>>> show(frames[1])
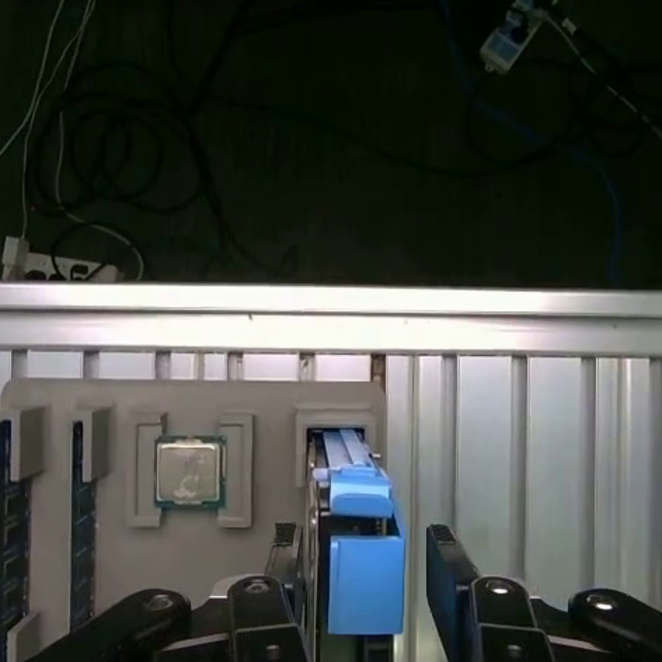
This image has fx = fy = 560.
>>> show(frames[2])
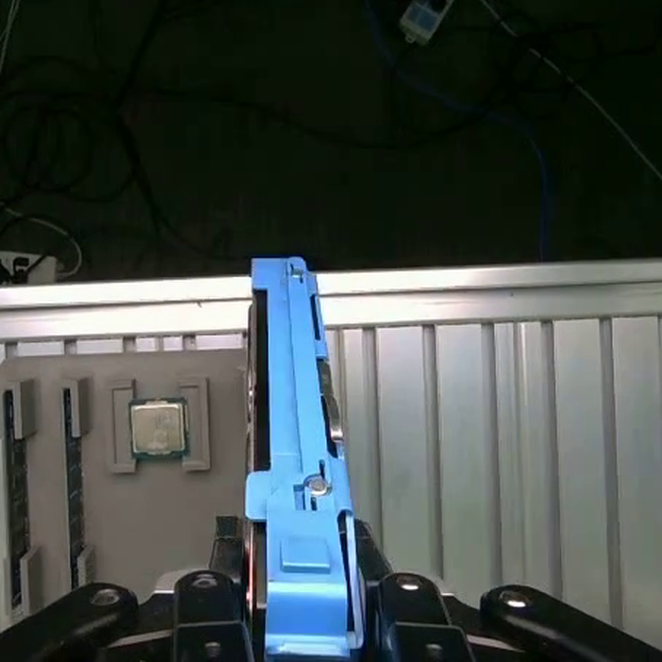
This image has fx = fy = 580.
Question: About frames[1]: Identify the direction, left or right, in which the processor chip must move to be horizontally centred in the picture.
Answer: right

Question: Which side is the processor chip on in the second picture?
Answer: left

